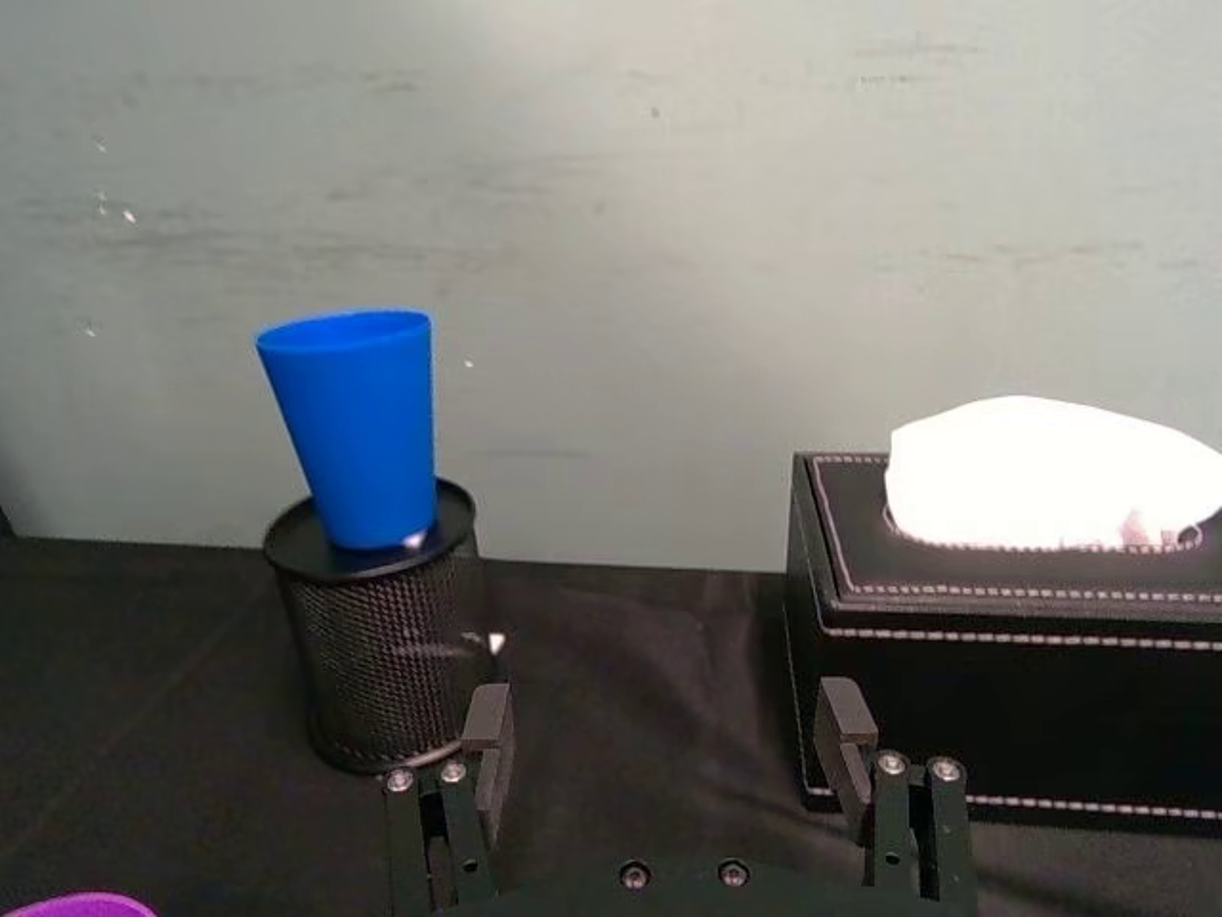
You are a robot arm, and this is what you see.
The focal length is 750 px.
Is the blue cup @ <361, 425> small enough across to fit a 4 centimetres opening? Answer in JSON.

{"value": false}

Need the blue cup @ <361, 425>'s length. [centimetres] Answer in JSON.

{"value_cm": 9.6}

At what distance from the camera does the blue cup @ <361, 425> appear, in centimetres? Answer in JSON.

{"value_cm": 26.4}

